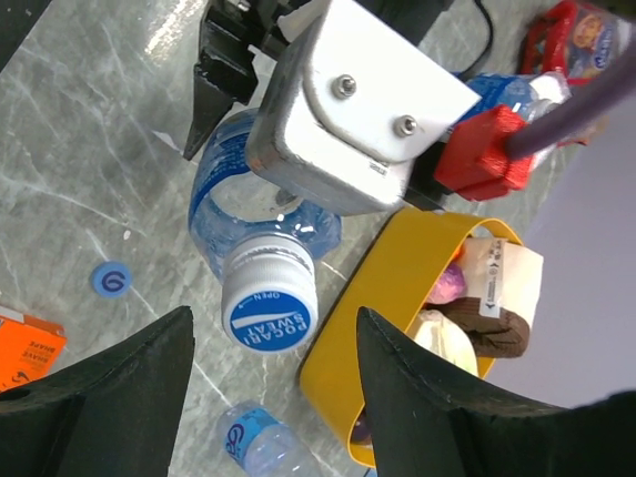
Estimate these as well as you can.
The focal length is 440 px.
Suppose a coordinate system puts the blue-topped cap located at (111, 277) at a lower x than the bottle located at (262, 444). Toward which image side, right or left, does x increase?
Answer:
right
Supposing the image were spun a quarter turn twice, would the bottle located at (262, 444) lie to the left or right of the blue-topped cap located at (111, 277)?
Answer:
left
